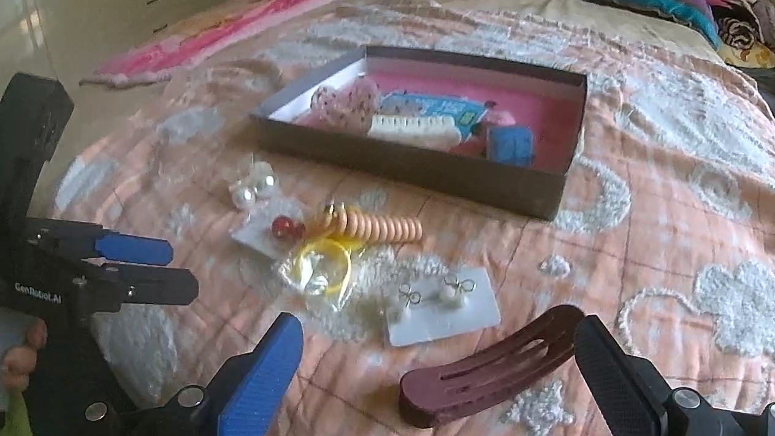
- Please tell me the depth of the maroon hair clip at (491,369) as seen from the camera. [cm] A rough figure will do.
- 19 centimeters, roughly.
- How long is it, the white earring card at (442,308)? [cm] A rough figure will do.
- I make the white earring card at (442,308) about 6 centimeters.
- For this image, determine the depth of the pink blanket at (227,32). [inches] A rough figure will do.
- Its depth is about 29 inches.
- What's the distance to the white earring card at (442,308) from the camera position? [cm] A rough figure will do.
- Estimated at 21 centimeters.
